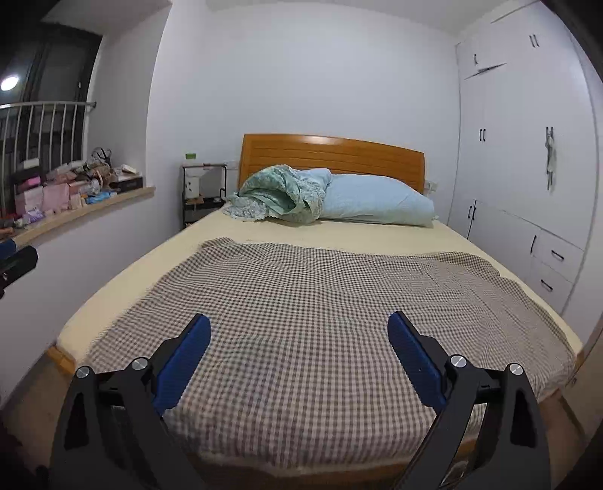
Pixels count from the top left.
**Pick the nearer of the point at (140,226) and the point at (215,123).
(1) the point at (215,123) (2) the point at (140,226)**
(2)

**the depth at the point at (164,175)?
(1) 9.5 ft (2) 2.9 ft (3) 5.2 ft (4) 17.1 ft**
(3)

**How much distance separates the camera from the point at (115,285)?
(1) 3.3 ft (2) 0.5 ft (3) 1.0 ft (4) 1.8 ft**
(4)

